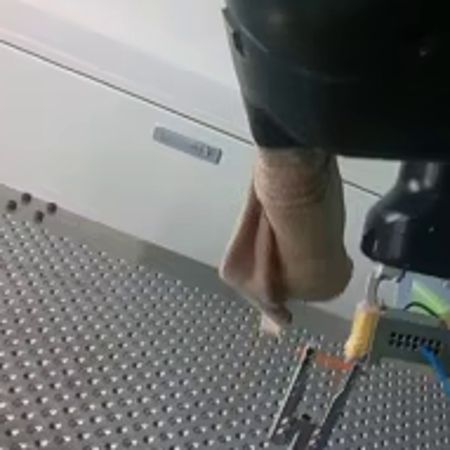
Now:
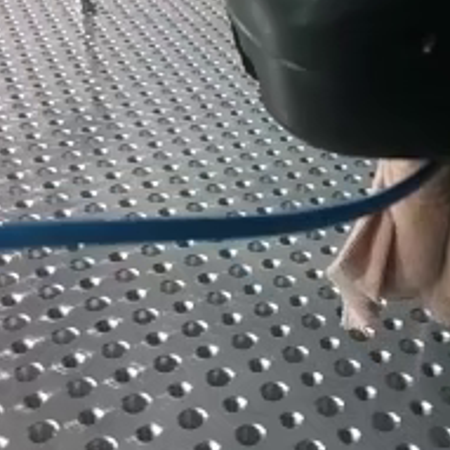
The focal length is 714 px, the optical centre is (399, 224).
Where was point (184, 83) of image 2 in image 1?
[36, 352]
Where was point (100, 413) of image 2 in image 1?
out of view
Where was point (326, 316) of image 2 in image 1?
out of view
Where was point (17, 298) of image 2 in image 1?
out of view
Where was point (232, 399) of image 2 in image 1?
out of view
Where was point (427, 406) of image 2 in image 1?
out of view
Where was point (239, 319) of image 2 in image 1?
out of view
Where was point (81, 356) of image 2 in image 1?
out of view
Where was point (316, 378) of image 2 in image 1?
out of view
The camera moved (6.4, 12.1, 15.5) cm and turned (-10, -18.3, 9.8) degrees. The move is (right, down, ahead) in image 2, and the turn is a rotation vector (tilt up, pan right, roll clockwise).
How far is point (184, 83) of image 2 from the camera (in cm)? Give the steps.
Same point in image 1: (36, 352)
Lens distortion: small
Without the rotation = (36, 352) rotated by (10, 18.3, -9.8) degrees = (307, 254)
Shift in y = 254 - 83 = 171 px
Pixels from centre = 254 - 224 = 30 px
Depth = (focal length * move down - pixels from centre * move ahead) / shift = (714 * 12.1 - 30 * 15.5) / 171 = (8639.4 - 465) / 171 = 8174.4 / 171 = 47.8 cm
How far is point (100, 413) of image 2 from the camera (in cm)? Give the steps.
Same point in image 1: out of view, so can't triangulate
Depth ≈ 23.8 cm
